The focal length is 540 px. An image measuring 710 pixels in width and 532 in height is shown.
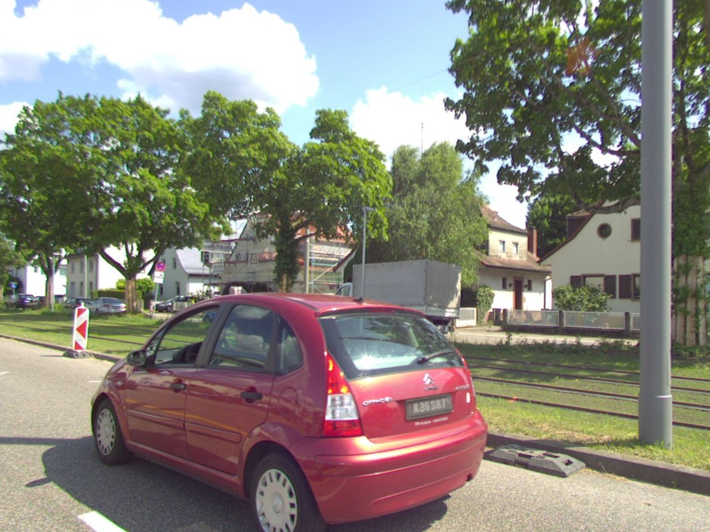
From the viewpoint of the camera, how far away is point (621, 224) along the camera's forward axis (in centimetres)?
2716

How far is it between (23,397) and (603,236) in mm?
26957

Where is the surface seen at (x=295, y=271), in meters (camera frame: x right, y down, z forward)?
(-2.66, 0.26, 24.87)

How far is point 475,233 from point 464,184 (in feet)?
9.27

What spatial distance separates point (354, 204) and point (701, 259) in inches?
494

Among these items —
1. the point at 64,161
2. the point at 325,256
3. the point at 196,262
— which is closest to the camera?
the point at 64,161

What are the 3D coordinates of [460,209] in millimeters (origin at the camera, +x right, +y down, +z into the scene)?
(5736, -2967, 29316)

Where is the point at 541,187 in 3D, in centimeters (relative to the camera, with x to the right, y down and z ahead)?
(592, -241, 1696)

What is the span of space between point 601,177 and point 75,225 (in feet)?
108

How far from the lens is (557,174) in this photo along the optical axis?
17.4 metres

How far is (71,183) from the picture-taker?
36.2 m

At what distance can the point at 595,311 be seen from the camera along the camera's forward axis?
24.3 metres

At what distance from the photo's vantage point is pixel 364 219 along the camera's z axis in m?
21.9

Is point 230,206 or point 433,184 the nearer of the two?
point 230,206

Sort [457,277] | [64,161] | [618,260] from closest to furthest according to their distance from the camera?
[457,277] < [618,260] < [64,161]

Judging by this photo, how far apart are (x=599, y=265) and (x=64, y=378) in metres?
25.5

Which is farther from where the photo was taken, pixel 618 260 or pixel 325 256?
pixel 325 256

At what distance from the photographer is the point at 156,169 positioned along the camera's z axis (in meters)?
36.8

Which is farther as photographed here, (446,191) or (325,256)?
(325,256)

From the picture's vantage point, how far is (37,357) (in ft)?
44.5

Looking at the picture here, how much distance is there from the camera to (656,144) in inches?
200

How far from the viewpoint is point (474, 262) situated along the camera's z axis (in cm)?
3087

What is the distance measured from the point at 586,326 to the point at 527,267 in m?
14.6
